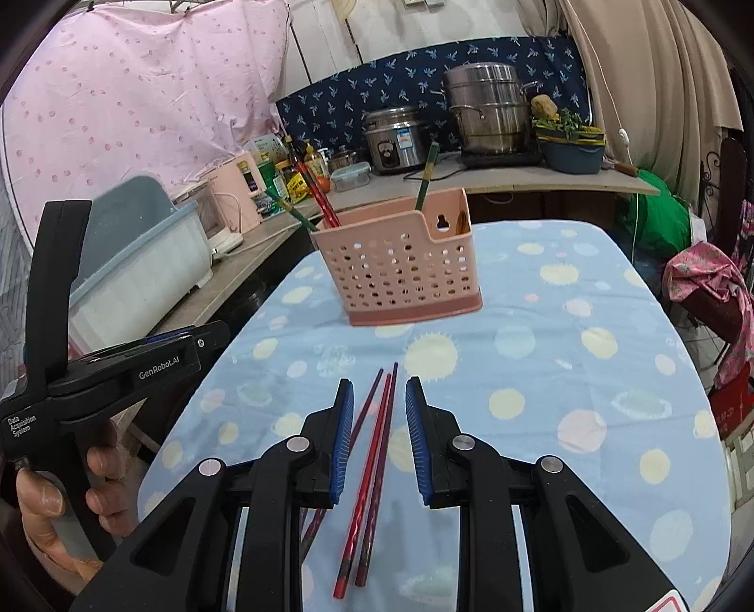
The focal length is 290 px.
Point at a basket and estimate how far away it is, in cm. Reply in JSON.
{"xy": [399, 264], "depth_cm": 33.3}
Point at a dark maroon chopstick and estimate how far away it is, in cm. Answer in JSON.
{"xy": [370, 538], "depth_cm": 18.1}
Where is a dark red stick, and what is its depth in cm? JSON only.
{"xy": [349, 551], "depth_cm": 17.5}
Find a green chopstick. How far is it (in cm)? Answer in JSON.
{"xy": [433, 149], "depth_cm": 24.2}
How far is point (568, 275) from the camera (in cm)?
35.7
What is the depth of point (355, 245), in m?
0.33
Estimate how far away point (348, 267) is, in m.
0.35
